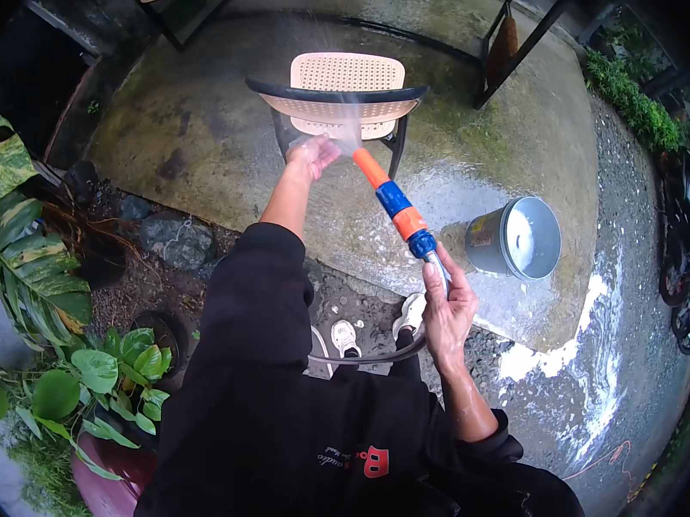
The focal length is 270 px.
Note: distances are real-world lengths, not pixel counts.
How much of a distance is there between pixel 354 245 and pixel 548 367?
56.96 inches

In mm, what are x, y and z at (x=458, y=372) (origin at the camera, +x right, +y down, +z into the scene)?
(132, 129, 263)

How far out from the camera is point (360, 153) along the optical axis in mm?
337

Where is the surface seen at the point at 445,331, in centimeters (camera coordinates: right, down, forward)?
(10.8, 7.7, 26.1)

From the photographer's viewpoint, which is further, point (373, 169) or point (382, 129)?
point (382, 129)

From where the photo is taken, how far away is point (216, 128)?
1.173 m

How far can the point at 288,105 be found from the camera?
0.529 meters

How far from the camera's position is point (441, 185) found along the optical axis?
3.857 feet

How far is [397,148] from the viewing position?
732 millimetres

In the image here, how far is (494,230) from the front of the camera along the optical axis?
0.882 metres

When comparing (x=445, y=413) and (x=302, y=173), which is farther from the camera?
(x=302, y=173)

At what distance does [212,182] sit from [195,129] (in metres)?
0.388

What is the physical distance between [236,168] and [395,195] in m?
1.100

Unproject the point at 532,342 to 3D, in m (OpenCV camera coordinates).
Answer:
(1.080, 0.461, 1.174)

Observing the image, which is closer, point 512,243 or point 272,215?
point 272,215

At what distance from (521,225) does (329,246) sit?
2.849 ft

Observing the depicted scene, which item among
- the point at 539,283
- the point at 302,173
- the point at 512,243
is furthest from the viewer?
the point at 539,283

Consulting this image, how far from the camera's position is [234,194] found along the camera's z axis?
3.833 ft

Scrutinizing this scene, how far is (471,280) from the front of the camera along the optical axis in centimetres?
117.5

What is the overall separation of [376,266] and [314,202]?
39.4 cm

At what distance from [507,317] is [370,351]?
2.437 ft

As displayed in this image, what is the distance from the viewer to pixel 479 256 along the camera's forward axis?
1.086 meters

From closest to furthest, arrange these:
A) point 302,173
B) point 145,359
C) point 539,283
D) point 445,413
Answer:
point 445,413 < point 302,173 < point 145,359 < point 539,283
